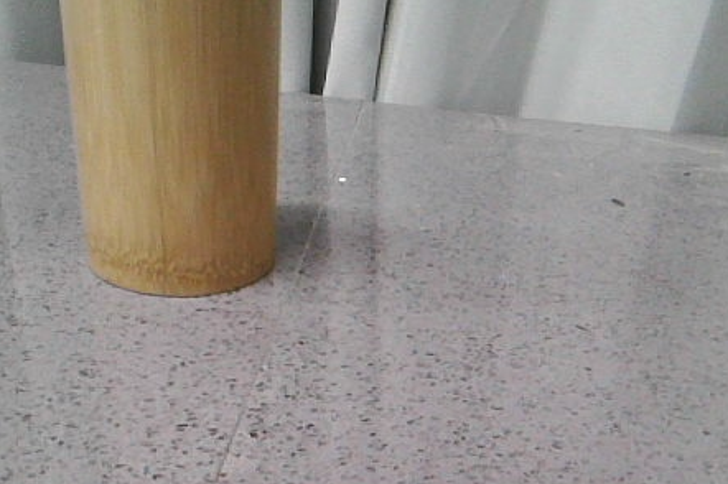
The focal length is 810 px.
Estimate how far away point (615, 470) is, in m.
0.249
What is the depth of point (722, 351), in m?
0.323
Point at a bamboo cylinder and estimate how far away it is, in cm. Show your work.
Location: (172, 50)
Edge pixels: (76, 134), (277, 134)
Apparent size = 277 - 76 = 201 px
Actual size ~ 7.6 cm
Depth = focal length * actual size / apparent size = 810 * 7.6 / 201 = 30.6 cm
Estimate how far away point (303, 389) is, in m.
0.274
